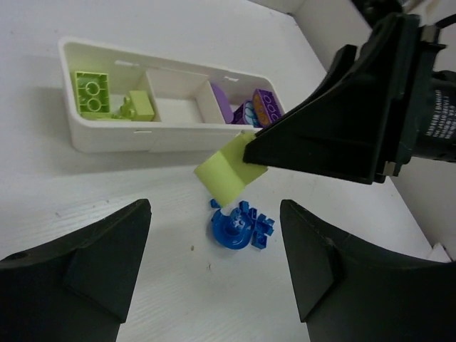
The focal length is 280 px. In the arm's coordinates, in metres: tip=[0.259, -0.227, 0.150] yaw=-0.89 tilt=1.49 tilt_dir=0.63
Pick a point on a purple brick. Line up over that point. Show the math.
Purple brick: pixel (268, 112)
Where the gripper would land: (138, 269)
Error right in the image ≈ 0.130 m
Error up in the image ≈ 0.221 m
Image right, in the arm's axes = (cos(yaw), sin(yaw)) = (cos(-0.89), sin(-0.89)) = (0.629, -0.777)
Image up, in the arm's axes = (-sin(yaw), cos(yaw)) = (0.777, 0.629)
Move = error right · image right + error up · image up = 0.130 · (0.629, -0.777) + 0.221 · (0.777, 0.629) = (0.253, 0.038) m
New position = tip + move = (0.259, -0.227) + (0.253, 0.038) = (0.512, -0.189) m
Distance to move = √(0.253² + 0.038²) = 0.256 m
Lined up before moving (within 0.02 m)? 0.256 ≥ 0.02, so no
